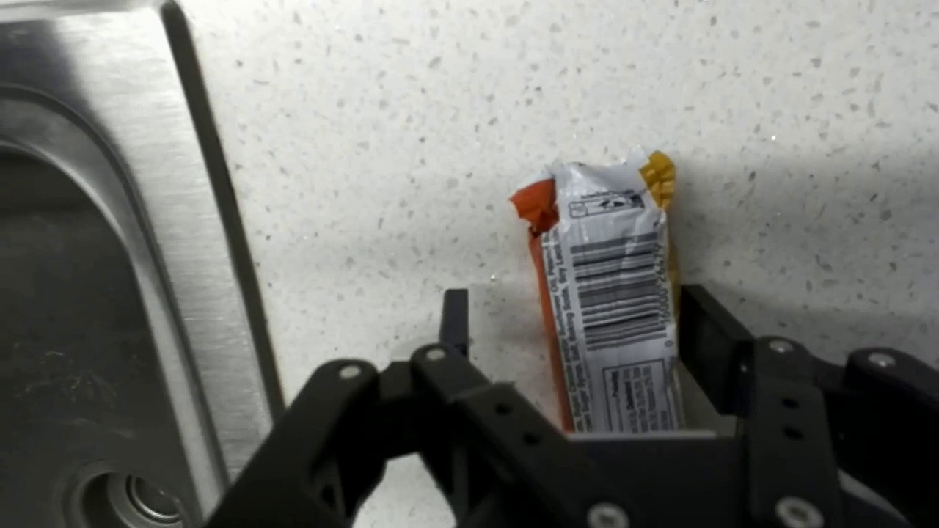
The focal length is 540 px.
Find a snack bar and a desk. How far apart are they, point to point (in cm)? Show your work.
Snack bar: at (616, 293), depth ≈ 15.1 cm
Desk: at (352, 132), depth ≈ 17.2 cm
Difference across the image ≈ 9.4 cm
Depth difference = 17.2 − 15.1 = 2.1 cm
Straight-line distance = √(difference across the image² + depth difference²) = √(9.4² + 2.1²) = 9.6 cm
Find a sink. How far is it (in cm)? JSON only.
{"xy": [199, 316], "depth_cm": 19.7}
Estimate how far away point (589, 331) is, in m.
0.154
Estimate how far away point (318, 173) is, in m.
0.178
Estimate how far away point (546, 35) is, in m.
0.158
